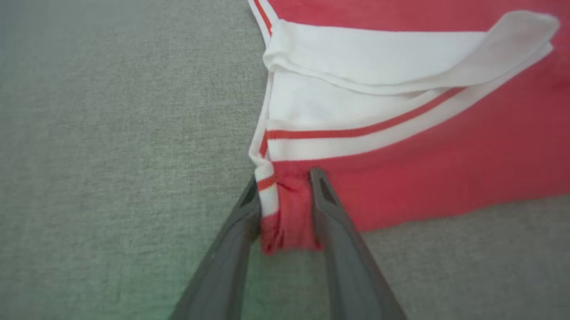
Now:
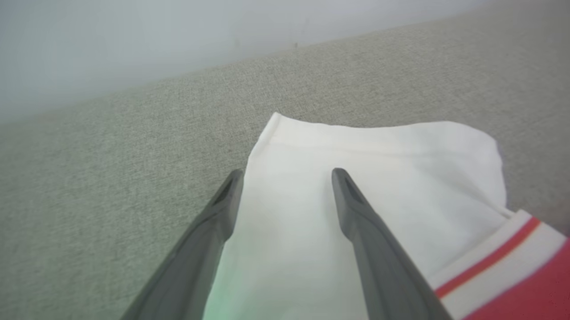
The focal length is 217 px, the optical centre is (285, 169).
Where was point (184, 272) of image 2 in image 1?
on the gripper
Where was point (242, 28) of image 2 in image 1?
out of view
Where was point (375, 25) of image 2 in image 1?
out of view
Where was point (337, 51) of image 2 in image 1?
out of view
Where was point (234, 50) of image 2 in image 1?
out of view
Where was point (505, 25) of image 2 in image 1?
out of view
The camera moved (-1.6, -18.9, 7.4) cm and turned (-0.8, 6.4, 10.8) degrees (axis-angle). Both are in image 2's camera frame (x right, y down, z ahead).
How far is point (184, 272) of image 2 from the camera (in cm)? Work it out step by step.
In image 1: it moves with the camera, so can't triangulate
Depth by eye: about 6.1 cm
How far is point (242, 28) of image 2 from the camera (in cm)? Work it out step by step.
In image 1: out of view, so can't triangulate
Depth by eye: about 29.3 cm
